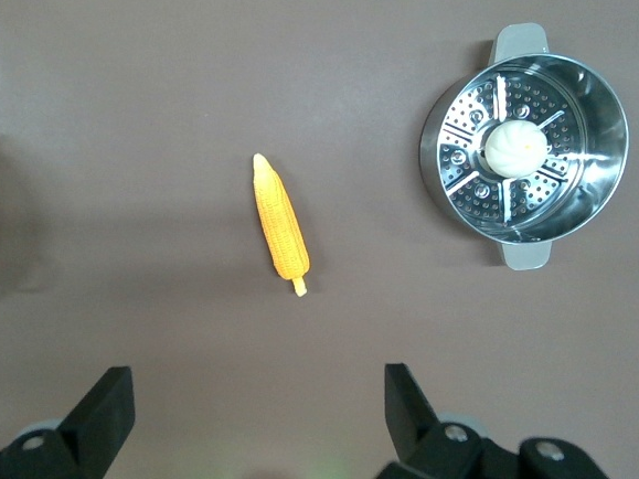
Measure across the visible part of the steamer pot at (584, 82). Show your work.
Physical size ≈ 24.2 cm
Edges: (457, 221), (596, 72)
Apparent size = √((596 - 457)² + (221 - 72)²) = 204 px
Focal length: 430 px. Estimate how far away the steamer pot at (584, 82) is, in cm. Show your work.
Distance = focal length · physical size / apparent size = 430 · 24.2 / 204 = 51.0 cm
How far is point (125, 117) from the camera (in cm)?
60.3
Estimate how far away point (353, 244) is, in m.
0.624
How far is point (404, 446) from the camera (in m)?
0.124
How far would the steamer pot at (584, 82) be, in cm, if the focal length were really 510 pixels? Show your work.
Distance = focal length · physical size / apparent size = 510 · 24.2 / 204 = 60.5 cm
